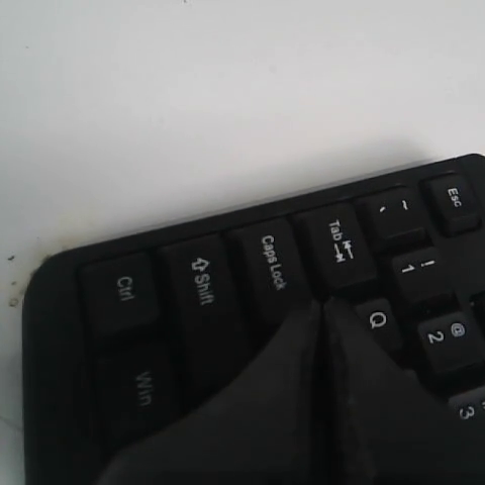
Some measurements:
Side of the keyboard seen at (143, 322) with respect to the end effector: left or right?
left
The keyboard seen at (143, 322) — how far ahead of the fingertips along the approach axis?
approx. 0.6 cm
